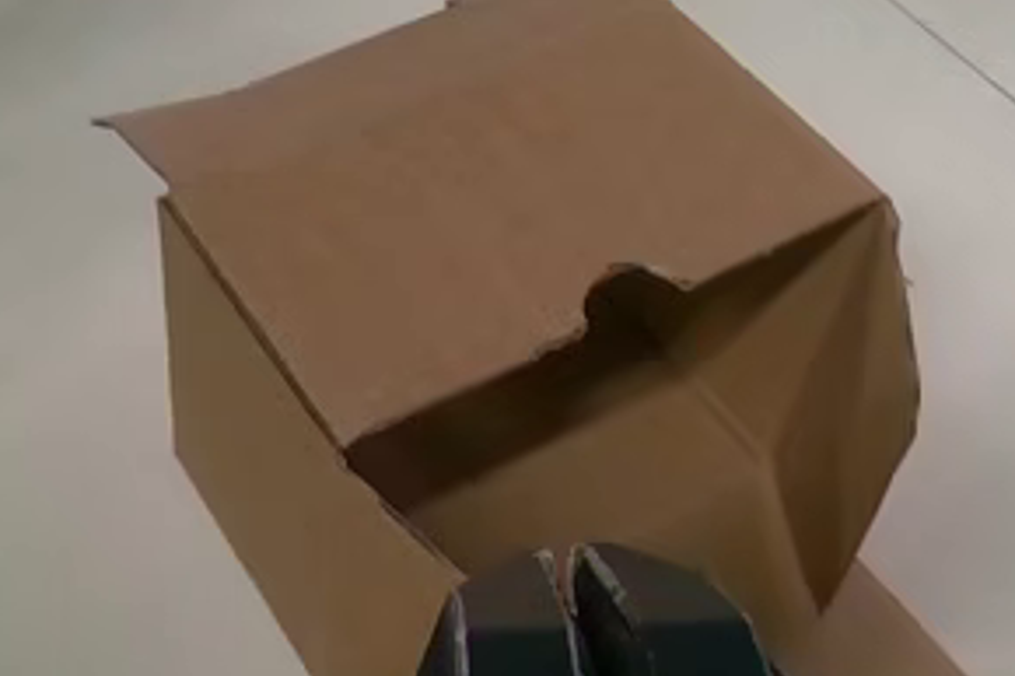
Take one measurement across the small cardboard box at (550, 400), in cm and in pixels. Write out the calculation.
Actual size ≈ 12.5 cm
Opposite edges: (199, 481), (905, 320)
Apparent size = √((905 - 199)² + (481 - 320)²) = 724 px
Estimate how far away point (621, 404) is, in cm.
26.6
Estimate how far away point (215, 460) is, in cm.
24.5
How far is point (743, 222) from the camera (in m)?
0.214
